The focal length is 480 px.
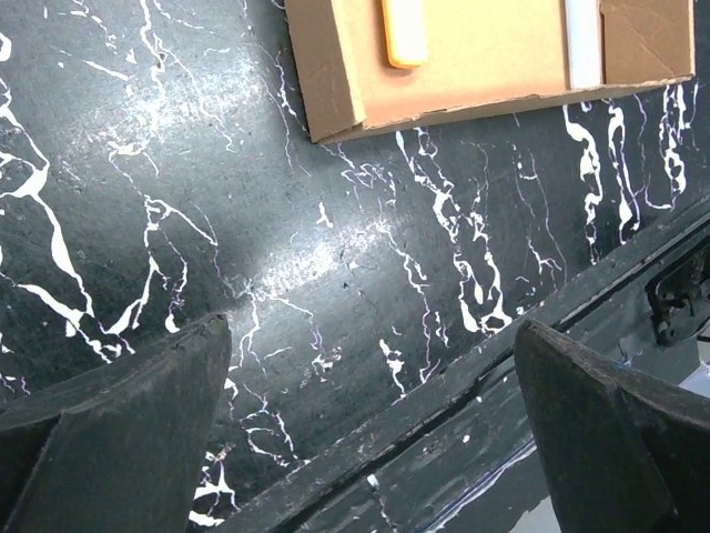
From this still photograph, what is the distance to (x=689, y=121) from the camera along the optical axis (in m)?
0.416

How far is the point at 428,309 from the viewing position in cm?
31.9

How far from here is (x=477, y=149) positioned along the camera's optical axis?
322 mm

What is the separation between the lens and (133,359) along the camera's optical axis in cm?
10.6

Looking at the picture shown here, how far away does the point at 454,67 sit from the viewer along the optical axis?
0.305 meters

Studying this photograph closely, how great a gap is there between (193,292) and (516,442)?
0.269 meters

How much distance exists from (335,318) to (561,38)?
10.24 inches

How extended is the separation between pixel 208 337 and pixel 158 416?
0.105ft

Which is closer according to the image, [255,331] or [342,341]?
[255,331]

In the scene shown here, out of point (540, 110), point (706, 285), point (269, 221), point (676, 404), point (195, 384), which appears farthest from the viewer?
point (706, 285)

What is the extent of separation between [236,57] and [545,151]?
0.225m

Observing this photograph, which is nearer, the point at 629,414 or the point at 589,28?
the point at 629,414

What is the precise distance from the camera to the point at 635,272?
0.411 meters

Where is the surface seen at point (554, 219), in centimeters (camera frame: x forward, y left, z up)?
(35.8, -15.2, 3.6)

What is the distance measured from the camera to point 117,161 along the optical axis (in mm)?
235

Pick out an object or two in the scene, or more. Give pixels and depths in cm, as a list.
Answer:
- box (472, 66): 31.1 cm

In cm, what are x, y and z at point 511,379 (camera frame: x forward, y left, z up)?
(36.1, -12.1, -8.7)

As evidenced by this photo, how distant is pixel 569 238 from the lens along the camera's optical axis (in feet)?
1.205
